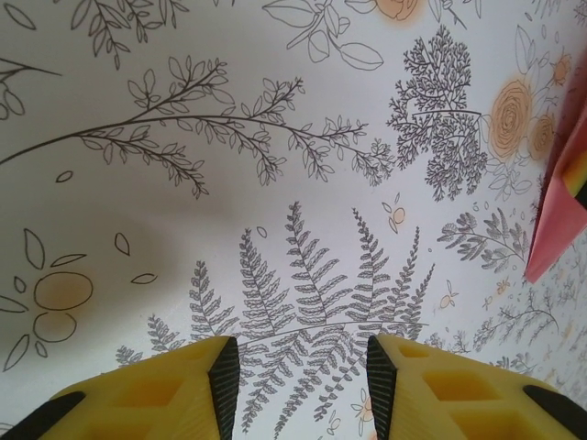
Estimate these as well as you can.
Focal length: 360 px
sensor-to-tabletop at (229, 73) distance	0.101 metres
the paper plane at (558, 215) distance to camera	0.235 metres
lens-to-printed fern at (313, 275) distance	0.138 metres
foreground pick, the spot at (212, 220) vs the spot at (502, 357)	the spot at (212, 220)
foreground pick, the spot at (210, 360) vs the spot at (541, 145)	the spot at (210, 360)
